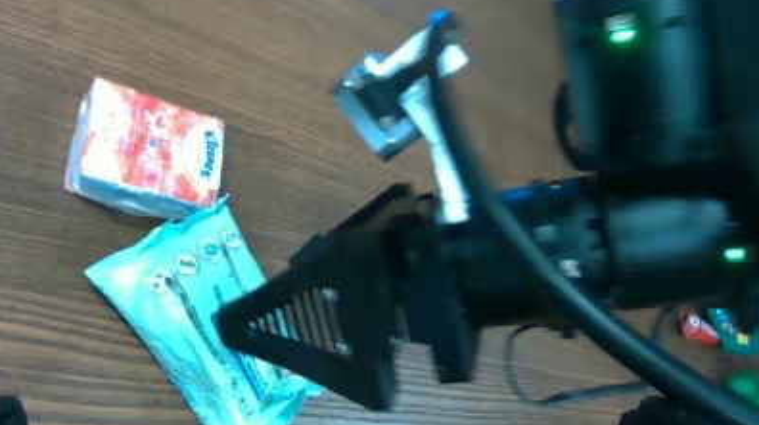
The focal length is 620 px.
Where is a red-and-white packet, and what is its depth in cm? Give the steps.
Location: (144, 169)
Edge pixels: (76, 132), (219, 180)
Span in the image = √((219 − 76)² + (180 − 132)²) = 151 px
Physical span ≈ 7.2 cm
Depth = focal length × physical span / span in the image = 620 × 7.2 / 151 = 29.6 cm
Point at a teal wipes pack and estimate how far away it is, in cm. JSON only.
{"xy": [186, 268], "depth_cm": 29.6}
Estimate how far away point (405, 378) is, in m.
0.401
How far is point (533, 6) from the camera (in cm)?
69.9
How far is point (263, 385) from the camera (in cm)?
30.4
